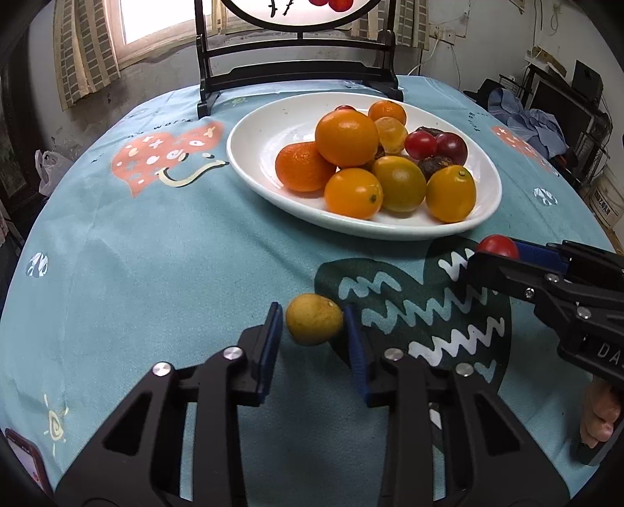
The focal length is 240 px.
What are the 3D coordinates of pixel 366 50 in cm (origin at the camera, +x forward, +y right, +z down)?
(77.3, 24.0, -87.2)

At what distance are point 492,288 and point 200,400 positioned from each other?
0.13m

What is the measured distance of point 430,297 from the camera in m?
0.13

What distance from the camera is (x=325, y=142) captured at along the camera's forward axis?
13.0 cm

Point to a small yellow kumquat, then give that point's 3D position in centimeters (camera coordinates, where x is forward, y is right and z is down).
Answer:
(313,319), at (10.4, 0.1, 3.2)

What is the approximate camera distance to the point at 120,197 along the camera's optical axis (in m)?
0.18

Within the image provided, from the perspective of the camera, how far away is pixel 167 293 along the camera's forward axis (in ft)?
0.42

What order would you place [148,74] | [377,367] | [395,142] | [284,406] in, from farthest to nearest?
[148,74]
[395,142]
[284,406]
[377,367]

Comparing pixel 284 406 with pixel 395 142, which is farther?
pixel 395 142

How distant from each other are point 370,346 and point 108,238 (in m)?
0.21

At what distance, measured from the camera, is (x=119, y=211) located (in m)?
0.17

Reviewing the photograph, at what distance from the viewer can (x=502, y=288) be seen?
86 mm

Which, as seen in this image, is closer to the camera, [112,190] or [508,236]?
[508,236]

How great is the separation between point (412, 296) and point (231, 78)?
17.08 inches

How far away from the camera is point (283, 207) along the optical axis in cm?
13.4

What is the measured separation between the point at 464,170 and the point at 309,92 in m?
0.35

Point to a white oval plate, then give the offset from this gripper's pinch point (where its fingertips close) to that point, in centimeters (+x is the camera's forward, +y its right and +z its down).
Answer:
(254, 133), offset (8.8, -5.8, -15.0)

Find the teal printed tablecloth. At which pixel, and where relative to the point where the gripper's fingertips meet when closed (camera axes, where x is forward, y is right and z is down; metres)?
(155,252), offset (0.014, -0.111, -0.031)

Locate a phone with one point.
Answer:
(24, 461)

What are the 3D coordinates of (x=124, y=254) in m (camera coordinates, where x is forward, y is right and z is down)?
(0.142, -0.143, 0.005)

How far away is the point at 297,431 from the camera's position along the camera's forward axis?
0.09m
